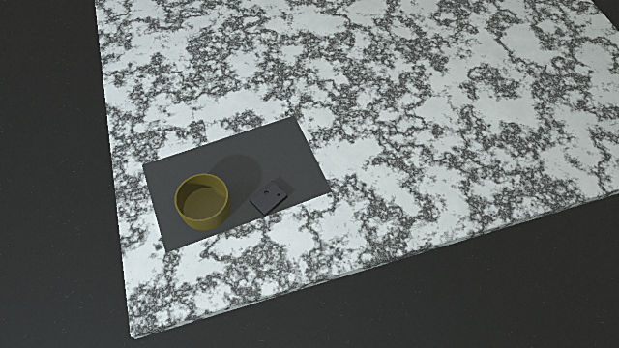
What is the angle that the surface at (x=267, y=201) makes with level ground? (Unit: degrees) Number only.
0
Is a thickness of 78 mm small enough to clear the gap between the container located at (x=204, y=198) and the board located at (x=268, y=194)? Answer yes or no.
no
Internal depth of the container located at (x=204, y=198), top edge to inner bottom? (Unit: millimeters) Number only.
48
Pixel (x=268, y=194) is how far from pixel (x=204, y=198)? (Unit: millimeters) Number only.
129
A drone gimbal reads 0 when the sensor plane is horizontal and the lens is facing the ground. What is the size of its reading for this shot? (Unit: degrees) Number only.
29
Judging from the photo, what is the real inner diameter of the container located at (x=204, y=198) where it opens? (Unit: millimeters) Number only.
94
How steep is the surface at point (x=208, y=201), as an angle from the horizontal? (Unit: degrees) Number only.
0
